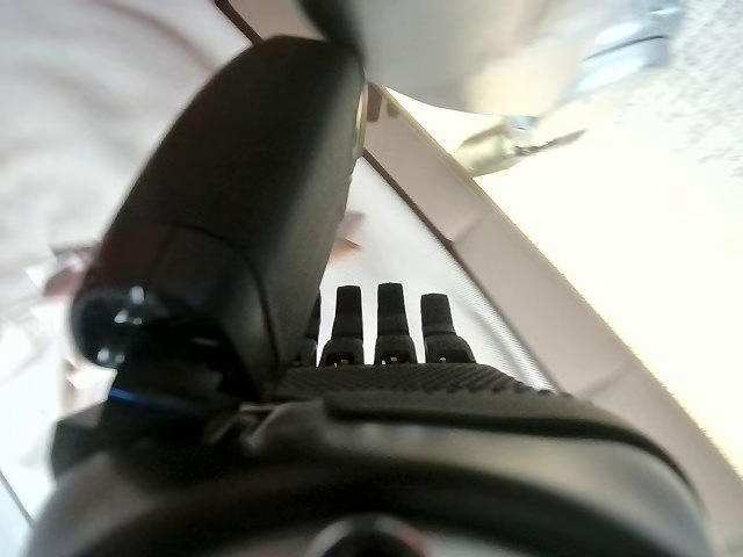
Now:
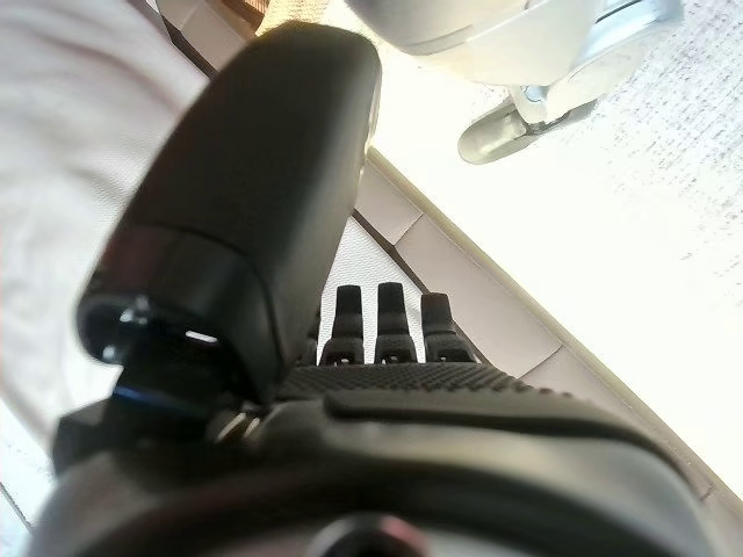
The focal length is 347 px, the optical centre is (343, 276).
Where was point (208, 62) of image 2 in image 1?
[252, 28]
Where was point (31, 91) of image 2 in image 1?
[65, 50]
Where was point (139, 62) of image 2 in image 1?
[183, 25]
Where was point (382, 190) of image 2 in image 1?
[443, 180]
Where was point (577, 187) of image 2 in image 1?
[655, 187]
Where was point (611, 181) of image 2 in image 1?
[693, 183]
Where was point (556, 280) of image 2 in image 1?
[622, 288]
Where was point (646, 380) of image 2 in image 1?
[711, 400]
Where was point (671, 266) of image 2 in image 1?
out of view
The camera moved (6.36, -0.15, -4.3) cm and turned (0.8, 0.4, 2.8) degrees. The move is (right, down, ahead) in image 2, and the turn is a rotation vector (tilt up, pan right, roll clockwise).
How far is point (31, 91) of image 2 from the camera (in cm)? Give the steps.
Same point in image 1: (65, 50)
Lens distortion: small
Corrected for the turn = (65, 50) rotated by (-0.8, -0.4, -2.8) degrees = (53, 69)
Shift in x = 53 − 31 = 22 px
Pixels from centre = 53 − 343 = -290 px
Depth = (focal length × move right − pixels from centre × move ahead) ÷ shift = (347 × 6.36 − (-290) × (-4.3)) ÷ 22 = (2206.92 − 1247) ÷ 22 = 959.92 ÷ 22 = 43.6 cm
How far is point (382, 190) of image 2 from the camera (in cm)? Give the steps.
Same point in image 1: (443, 180)
Lens distortion: small
Corrected for the turn = (443, 180) rotated by (-0.8, -0.4, -2.8) degrees = (435, 181)
Shift in x = 435 − 382 = 53 px
Pixels from centre = 435 − 343 = 92 px
Depth = (focal length × move right − pixels from centre × move ahead) ÷ shift = (347 × 6.36 − 92 × (-4.3)) ÷ 53 = (2206.92 − (-395.6)) ÷ 53 = 2602.52 ÷ 53 = 49.1 cm
